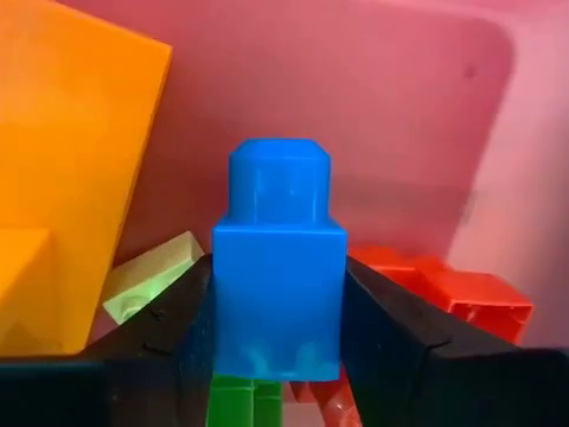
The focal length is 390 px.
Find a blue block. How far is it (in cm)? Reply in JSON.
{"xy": [281, 242], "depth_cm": 8.5}
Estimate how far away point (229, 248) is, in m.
0.085
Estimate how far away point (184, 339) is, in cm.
6.4
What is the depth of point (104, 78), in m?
0.084
